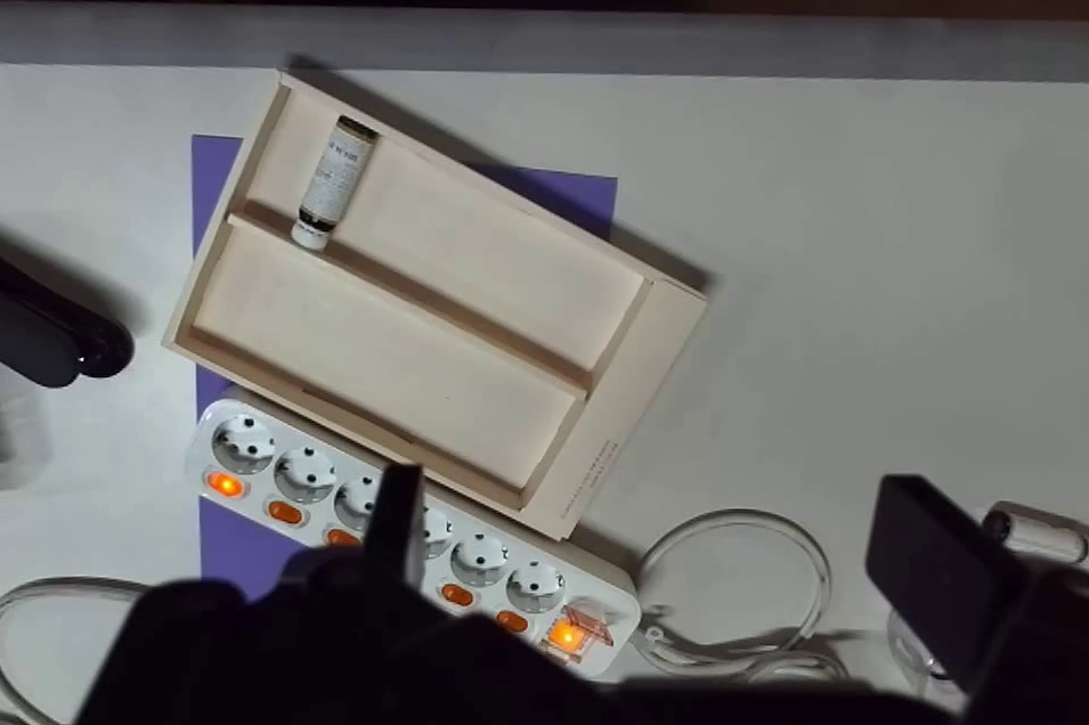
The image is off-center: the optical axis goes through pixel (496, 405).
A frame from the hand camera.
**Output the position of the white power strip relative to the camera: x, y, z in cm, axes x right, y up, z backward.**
[7.7, -11.6, -55.7]

